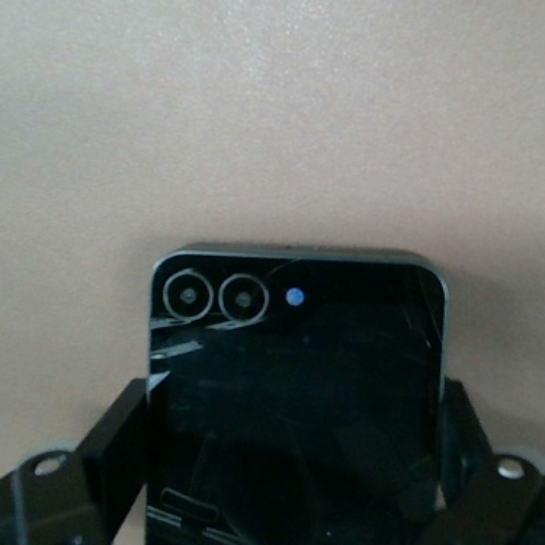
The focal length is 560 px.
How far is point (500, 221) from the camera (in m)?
0.147
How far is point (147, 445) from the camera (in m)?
0.141
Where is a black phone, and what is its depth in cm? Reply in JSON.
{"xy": [297, 381], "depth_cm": 13.8}
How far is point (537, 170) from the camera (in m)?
0.146
